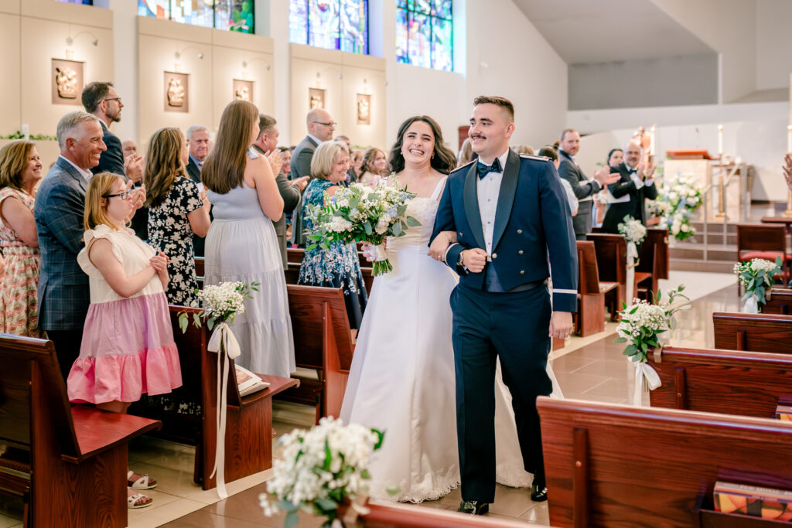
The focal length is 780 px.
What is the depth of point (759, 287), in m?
4.516
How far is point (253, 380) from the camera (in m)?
4.105
